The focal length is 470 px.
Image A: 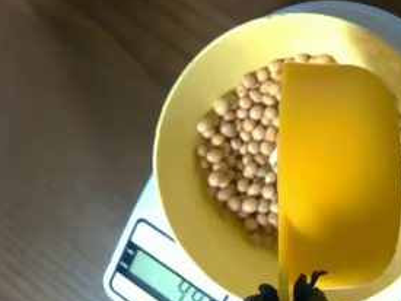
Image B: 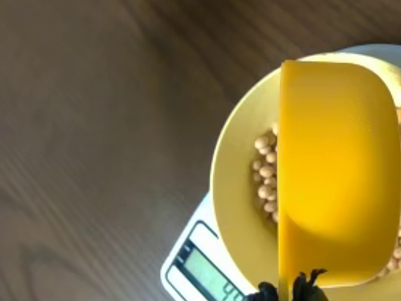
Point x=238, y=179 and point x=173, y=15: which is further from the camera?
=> point x=173, y=15
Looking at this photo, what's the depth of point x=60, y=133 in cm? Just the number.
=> 41.2
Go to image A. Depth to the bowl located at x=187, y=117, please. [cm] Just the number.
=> 21.2
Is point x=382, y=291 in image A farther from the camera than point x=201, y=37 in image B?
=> nope
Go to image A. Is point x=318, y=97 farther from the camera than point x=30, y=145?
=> nope
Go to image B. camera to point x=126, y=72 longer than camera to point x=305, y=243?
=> yep
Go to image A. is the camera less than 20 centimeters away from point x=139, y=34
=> nope
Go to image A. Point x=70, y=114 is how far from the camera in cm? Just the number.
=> 32.0
